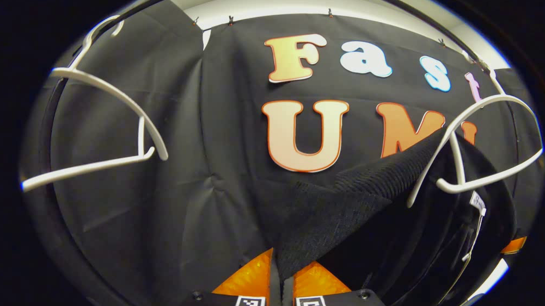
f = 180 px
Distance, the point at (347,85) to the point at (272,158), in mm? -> Approximately 469 millimetres.
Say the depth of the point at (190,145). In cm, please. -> Approximately 65.5 centimetres.
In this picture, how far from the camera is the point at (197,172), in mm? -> Approximately 665 millimetres.
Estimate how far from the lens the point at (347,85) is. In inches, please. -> Approximately 24.3 inches.
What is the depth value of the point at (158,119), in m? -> Approximately 0.521 metres.
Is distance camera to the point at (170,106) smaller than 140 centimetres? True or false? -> True.
